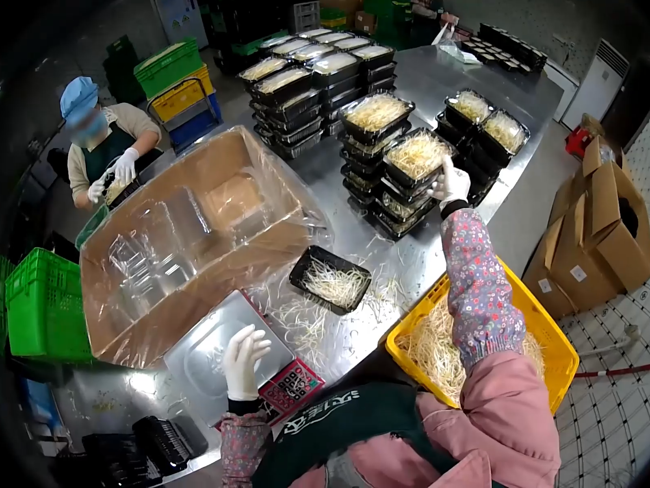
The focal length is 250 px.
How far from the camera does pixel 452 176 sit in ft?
1.461

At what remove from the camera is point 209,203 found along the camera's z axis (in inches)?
31.55

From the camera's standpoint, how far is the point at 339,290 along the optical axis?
634 millimetres

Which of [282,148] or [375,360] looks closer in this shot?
[375,360]

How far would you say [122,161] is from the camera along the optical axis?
2.215ft

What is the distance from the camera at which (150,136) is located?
2.757 ft

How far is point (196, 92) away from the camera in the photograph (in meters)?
1.734

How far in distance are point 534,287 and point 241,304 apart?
6.185 ft

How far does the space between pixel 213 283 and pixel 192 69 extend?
215.1cm

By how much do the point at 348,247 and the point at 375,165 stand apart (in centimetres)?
24.5

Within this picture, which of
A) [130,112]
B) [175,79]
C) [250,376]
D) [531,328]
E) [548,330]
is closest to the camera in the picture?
[250,376]

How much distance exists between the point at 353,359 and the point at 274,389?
0.212 metres

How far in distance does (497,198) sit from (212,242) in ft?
3.288

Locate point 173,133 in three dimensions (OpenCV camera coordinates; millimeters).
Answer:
(-1520, -1081, 1977)

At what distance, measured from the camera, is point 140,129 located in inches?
31.63

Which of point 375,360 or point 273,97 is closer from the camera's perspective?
point 273,97

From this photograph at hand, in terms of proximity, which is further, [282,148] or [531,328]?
[282,148]

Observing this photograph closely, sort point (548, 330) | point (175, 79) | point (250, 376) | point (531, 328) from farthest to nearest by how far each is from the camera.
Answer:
point (175, 79) > point (531, 328) > point (548, 330) > point (250, 376)

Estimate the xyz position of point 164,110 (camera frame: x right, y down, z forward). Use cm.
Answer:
(-145.4, -118.0, 166.3)

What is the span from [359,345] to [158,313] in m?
0.505

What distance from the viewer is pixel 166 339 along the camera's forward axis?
21.91 inches

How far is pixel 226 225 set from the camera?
762 millimetres

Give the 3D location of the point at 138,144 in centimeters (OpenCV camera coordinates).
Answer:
(-81.6, -42.4, 79.6)
